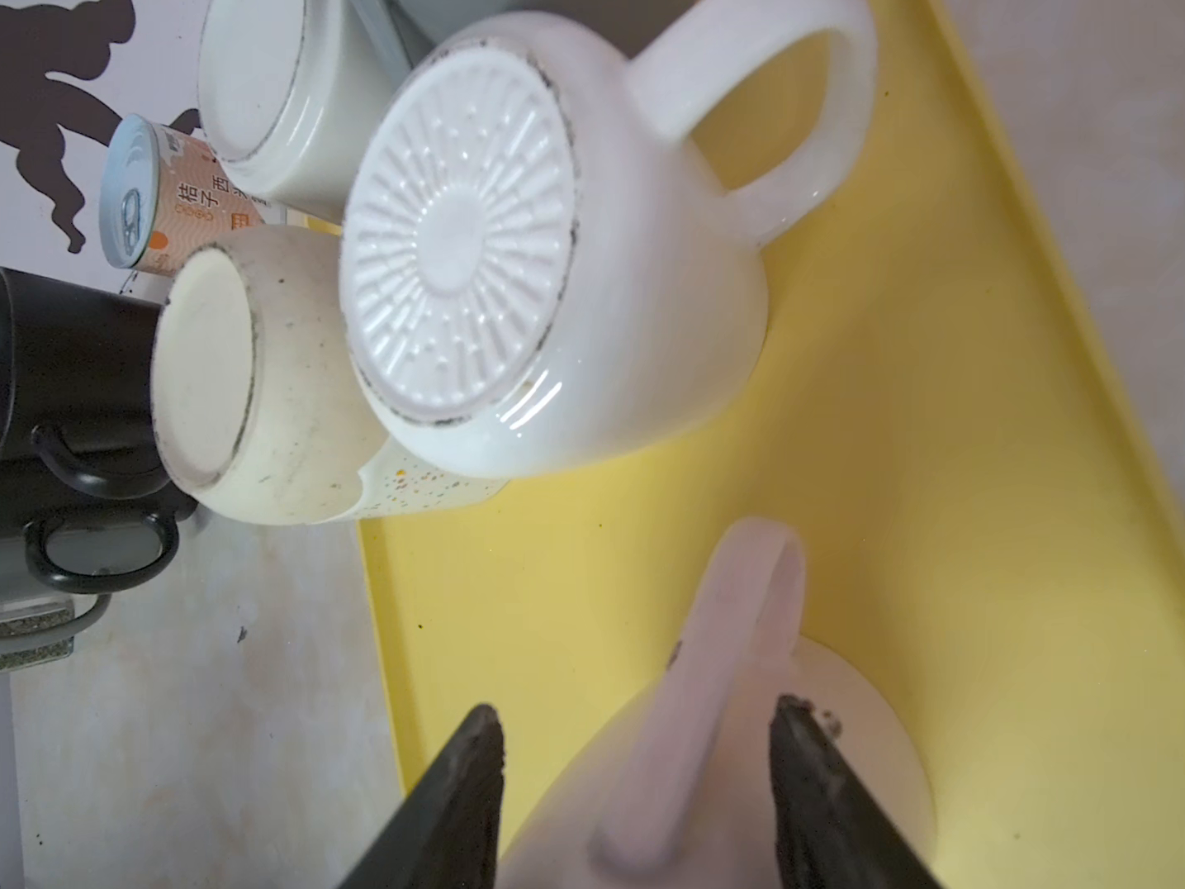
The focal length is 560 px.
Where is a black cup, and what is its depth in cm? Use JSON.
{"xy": [63, 339], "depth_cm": 26.2}
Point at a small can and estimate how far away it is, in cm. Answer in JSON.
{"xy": [173, 202], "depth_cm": 28.0}
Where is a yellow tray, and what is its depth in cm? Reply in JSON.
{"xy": [927, 429], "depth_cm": 14.3}
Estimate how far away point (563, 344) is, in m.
0.097
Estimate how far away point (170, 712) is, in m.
0.388
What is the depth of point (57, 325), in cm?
26.2
